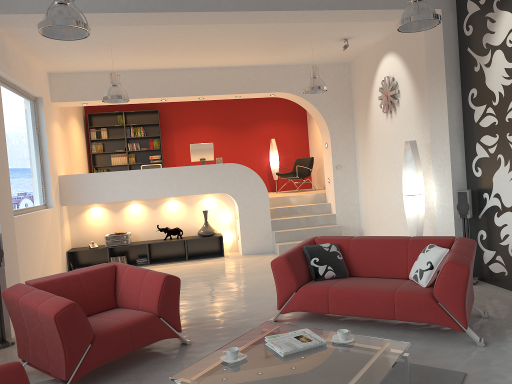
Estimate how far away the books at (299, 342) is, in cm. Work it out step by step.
Edges: (269, 347), (320, 336)
Actual size ~ 36.7 cm
Size in pixels = sqrt((320 - 269)**2 + (347 - 336)**2) = 52 px
Focal length ~ 440 px
Distance = focal length * actual size / size in pixels = 440 * 36.7 / 52 = 310.5 cm
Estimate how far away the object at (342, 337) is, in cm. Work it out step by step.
Edges: (332, 337), (354, 337)
Actual size ~ 15.2 cm
Size in pixels = 354 - 332 = 22 px
Distance = focal length * actual size / size in pixels = 440 * 15.2 / 22 = 304.0 cm
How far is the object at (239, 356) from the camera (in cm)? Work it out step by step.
Edges: (220, 356), (243, 359)
Actual size ~ 14.8 cm
Size in pixels = sqrt((243 - 220)**2 + (359 - 356)**2) = 23 px
Distance = focal length * actual size / size in pixels = 440 * 14.8 / 23 = 283.1 cm
